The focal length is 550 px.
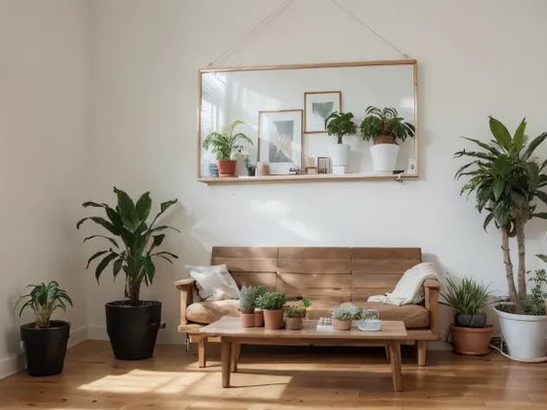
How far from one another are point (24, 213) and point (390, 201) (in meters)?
2.85

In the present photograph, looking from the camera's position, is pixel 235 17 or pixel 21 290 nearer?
pixel 21 290

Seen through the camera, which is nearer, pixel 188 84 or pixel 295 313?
pixel 295 313

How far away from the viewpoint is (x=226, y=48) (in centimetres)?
491

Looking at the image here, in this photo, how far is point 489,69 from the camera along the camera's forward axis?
14.7 feet

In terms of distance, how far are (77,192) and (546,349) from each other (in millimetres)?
4019

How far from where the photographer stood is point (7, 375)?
3.84 metres

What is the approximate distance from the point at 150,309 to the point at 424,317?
2.08m

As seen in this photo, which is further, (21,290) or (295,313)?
(21,290)

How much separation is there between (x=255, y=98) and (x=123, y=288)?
2.05m

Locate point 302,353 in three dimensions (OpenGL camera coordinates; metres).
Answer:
(0.23, -1.17, -4.31)

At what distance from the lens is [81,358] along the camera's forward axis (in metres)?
4.29

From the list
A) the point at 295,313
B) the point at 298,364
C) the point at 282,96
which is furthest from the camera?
the point at 282,96

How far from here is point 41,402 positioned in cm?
327

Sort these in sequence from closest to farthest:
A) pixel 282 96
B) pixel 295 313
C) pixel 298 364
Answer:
pixel 295 313 < pixel 298 364 < pixel 282 96

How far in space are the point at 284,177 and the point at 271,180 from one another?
147 millimetres

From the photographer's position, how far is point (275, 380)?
11.7 feet

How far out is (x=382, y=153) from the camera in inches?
174

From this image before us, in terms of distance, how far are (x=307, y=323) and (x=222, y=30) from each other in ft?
9.13

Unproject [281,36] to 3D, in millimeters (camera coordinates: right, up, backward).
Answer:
(76, 1482, -4813)

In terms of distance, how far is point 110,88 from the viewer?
5.09 m

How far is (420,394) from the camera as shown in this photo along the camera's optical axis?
323cm

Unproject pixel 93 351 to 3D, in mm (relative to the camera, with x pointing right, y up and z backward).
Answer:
(-1454, -1185, -4544)
